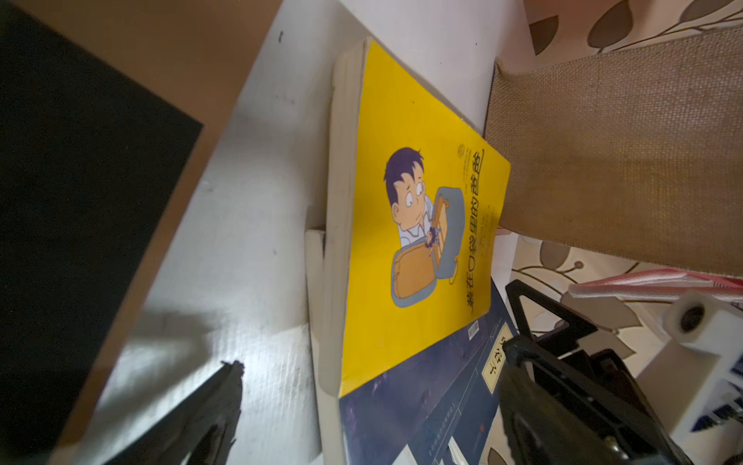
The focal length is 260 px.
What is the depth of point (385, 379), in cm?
16.0
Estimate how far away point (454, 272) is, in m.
0.198
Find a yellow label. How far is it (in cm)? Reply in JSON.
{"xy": [491, 372], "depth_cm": 32.7}
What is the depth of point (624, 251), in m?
0.233
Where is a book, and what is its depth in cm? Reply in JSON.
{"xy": [419, 178], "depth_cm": 15.0}
